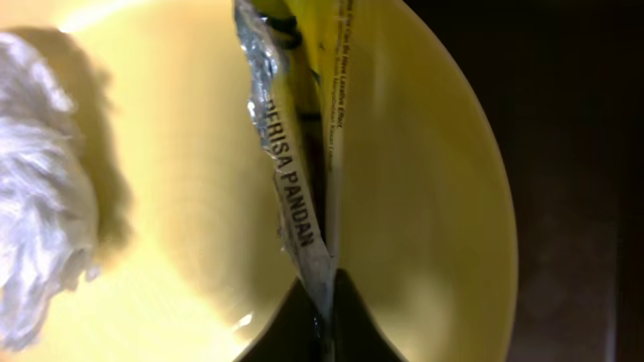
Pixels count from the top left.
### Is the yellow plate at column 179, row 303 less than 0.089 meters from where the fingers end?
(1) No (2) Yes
2

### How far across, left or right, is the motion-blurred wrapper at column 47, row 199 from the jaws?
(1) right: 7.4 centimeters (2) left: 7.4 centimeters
2

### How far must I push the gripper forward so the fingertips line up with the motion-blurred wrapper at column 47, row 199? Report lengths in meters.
0.006 meters

